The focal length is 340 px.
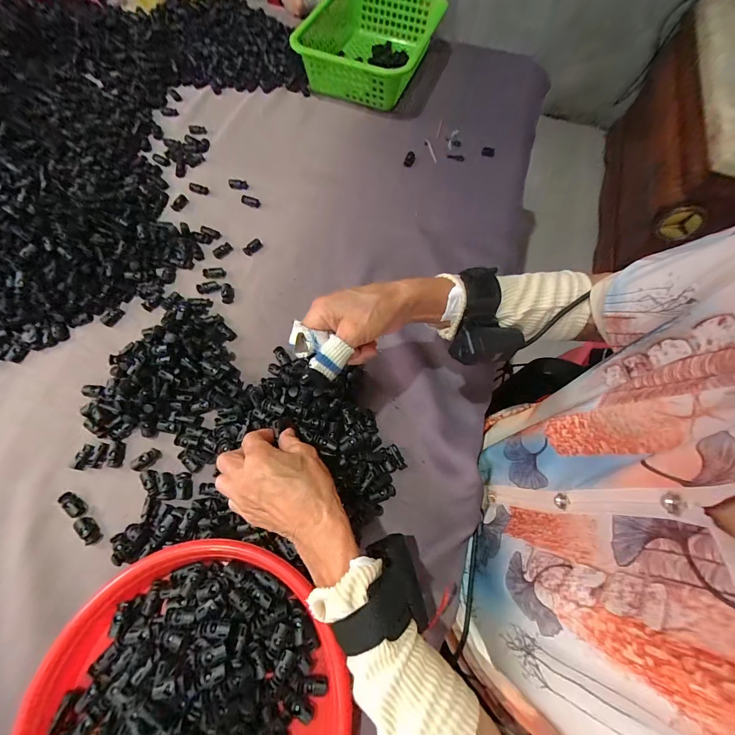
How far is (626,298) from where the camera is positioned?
28.3 centimetres

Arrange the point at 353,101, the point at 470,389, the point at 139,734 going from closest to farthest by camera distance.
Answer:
1. the point at 139,734
2. the point at 470,389
3. the point at 353,101

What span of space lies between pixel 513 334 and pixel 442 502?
0.625 feet

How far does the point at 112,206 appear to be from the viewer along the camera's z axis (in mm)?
475

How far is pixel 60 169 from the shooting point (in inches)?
19.81

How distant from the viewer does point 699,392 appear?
7.52 inches

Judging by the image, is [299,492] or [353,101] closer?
[299,492]

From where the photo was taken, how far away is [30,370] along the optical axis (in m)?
0.408

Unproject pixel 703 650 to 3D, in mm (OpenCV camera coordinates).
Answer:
(149, 126, 151)

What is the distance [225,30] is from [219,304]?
0.573 m

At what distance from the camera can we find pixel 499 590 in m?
0.298

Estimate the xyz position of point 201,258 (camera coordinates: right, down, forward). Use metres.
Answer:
(-0.236, -0.155, 0.483)

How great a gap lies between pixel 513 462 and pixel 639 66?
1653 millimetres

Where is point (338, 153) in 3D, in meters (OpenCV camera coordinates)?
(-0.055, -0.409, 0.647)

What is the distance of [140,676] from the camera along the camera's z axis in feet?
0.931

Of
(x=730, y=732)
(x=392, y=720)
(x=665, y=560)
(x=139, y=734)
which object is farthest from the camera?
(x=139, y=734)

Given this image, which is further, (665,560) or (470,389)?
(470,389)

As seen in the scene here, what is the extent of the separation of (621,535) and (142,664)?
0.388 metres

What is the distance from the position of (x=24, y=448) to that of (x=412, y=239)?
1.787 ft

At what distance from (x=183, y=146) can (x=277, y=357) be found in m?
0.433

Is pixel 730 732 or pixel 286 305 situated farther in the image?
pixel 286 305

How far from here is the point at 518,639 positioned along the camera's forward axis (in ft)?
0.846

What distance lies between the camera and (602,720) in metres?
0.182
